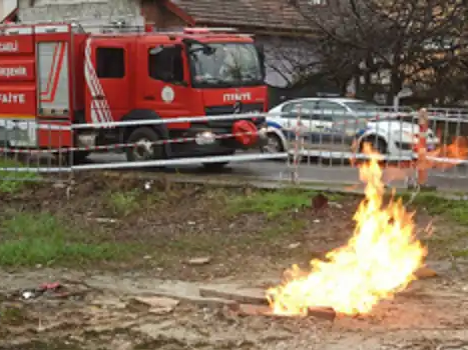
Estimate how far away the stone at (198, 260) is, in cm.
1606.2
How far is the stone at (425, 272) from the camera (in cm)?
1399.2
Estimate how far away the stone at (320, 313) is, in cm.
1128.9
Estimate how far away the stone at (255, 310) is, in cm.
1176.6
